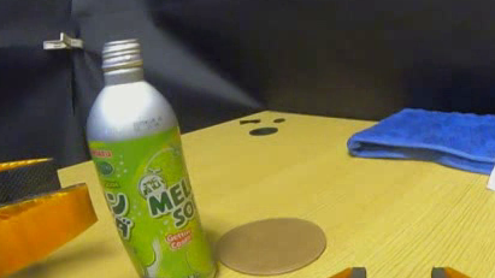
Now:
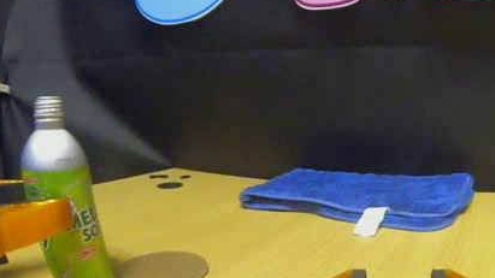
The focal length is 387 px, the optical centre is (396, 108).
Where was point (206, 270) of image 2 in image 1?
[323, 242]
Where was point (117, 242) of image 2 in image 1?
[211, 209]
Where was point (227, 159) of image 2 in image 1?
[328, 98]
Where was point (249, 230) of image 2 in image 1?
[365, 185]
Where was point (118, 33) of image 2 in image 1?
out of view
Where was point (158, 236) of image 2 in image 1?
[259, 198]
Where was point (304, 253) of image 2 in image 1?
[434, 214]
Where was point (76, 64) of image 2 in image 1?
[154, 10]
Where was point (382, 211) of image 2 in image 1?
out of view
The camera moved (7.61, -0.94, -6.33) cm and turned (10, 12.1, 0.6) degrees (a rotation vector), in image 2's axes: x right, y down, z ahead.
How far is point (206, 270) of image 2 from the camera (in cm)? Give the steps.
Match in image 1: (323, 242)
Lens distortion: too large to triangulate
Depth by eye ≈ 35.7 cm
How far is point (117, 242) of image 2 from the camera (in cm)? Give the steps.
Match in image 1: (211, 209)
Lens distortion: too large to triangulate
Depth by eye ≈ 40.7 cm
